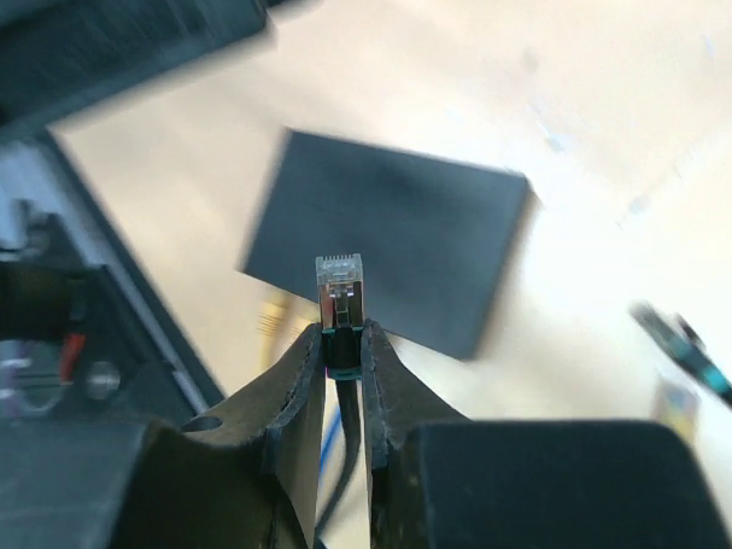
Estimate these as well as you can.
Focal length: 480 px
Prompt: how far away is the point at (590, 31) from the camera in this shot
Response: 255 mm.

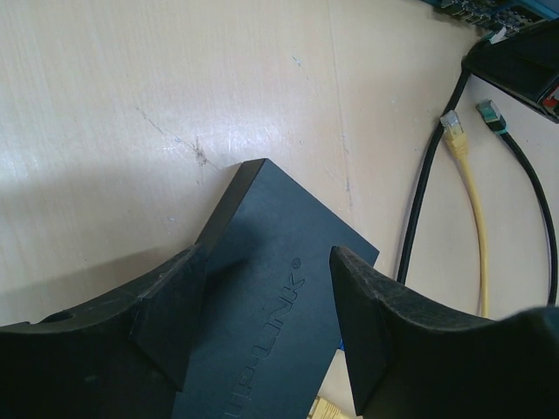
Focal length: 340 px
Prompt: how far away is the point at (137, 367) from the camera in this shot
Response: 79 mm.

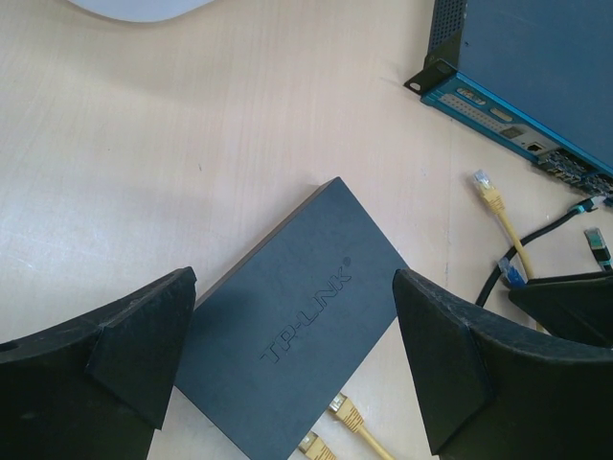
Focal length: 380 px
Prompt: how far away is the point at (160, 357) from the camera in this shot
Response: 117 mm.

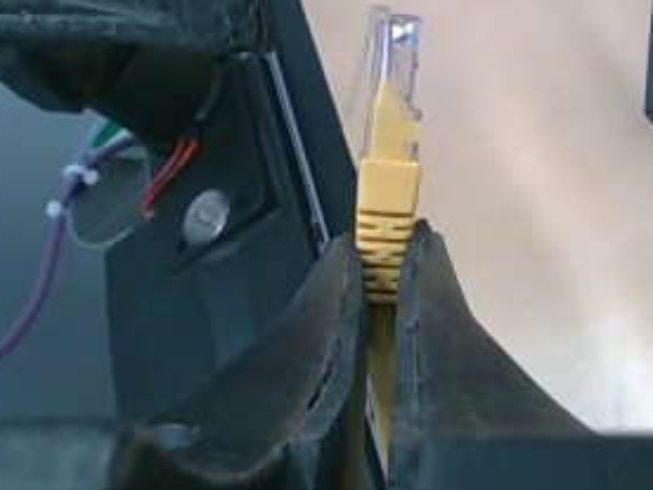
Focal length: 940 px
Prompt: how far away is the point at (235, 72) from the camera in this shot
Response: 496 mm.

